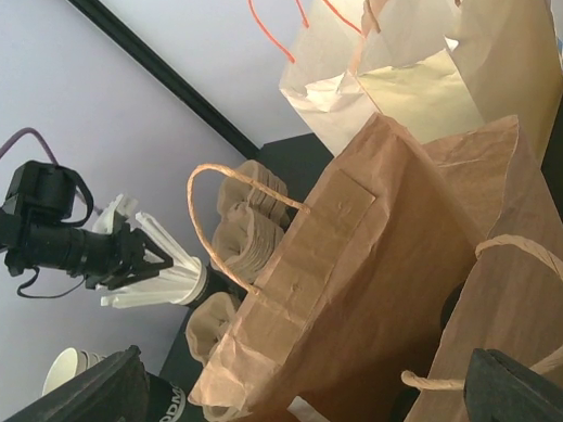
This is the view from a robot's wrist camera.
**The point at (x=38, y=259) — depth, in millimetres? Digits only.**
509

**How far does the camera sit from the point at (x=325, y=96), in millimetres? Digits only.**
494

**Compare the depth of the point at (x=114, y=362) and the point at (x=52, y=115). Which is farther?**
point at (x=52, y=115)

